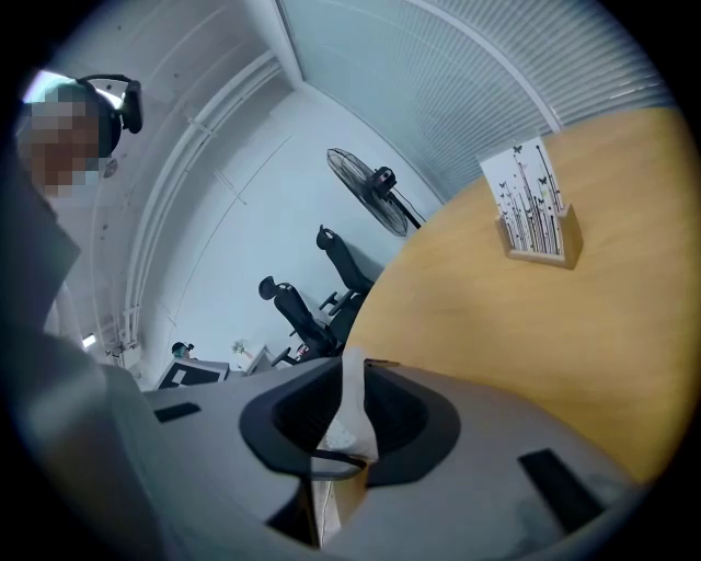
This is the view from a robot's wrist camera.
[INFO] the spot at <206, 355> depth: 7 ft
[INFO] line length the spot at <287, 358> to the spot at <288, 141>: 7 ft
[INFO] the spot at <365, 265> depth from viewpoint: 6 ft
